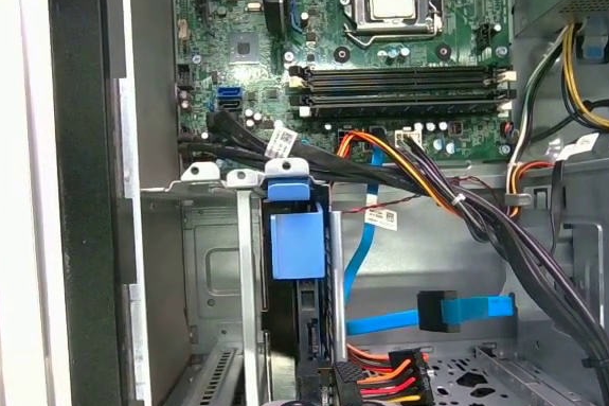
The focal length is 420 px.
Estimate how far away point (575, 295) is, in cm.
21.4
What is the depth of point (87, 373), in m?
0.15
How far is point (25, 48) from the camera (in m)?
0.32
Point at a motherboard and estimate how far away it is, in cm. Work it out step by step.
Pixel: (321, 49)
Edge pixels: (177, 60), (509, 60)
Span in pixels = 509 - 177 = 332 px
Real span ≈ 24.5 cm
Distance from the camera = focal length · real span / span in pixels = 420 · 24.5 / 332 = 31.0 cm
